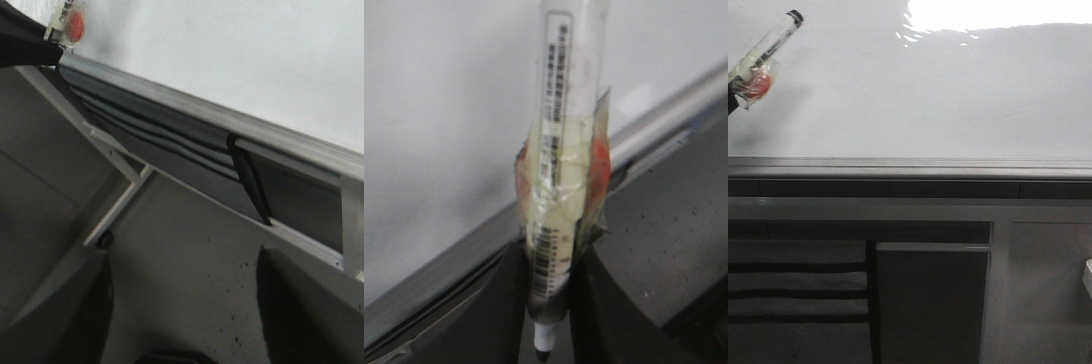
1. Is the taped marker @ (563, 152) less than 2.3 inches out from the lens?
No
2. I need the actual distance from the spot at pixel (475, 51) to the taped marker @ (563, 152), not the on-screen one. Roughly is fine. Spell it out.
Three inches
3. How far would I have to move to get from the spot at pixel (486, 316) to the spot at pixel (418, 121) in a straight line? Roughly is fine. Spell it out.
Four inches
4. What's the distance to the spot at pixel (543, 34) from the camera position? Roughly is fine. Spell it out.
Three inches
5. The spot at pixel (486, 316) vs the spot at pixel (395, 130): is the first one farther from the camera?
No
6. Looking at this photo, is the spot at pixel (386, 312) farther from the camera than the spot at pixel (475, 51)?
Yes
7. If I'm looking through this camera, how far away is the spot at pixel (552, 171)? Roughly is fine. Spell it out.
Three inches
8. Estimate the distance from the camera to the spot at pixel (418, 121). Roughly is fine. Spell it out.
Six inches
